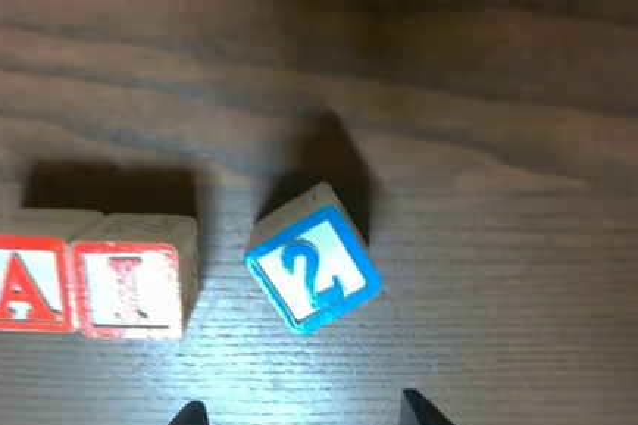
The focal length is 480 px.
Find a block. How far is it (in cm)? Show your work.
Pixel: (307, 262)
Edge pixels: (263, 290), (358, 234)
Span in the image = sqrt((358 - 263)^2 + (290 - 234)^2) = 110 px
True span ≈ 3.0 cm
Depth = focal length * true span / span in the image = 480 * 3.0 / 110 = 13.1 cm
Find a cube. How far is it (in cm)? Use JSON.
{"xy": [18, 266], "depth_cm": 13.2}
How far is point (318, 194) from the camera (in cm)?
14.4
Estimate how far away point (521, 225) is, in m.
0.159
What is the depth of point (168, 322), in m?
0.138
